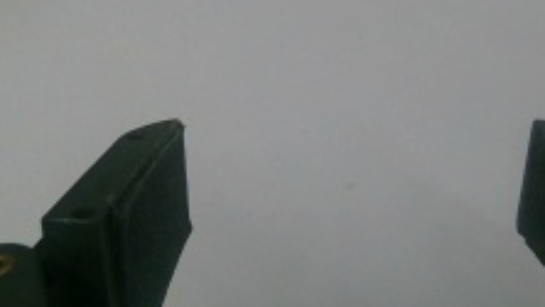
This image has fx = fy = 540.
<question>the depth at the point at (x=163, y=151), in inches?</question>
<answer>The camera is separated from the point at (x=163, y=151) by 3.4 inches.</answer>
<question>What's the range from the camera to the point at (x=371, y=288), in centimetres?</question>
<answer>From where the picture was taken, the point at (x=371, y=288) is about 14.6 centimetres away.</answer>
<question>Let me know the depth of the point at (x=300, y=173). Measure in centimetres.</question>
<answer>The distance from the camera to the point at (x=300, y=173) is 17.7 centimetres.</answer>
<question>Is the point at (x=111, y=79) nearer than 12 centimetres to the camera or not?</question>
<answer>no</answer>
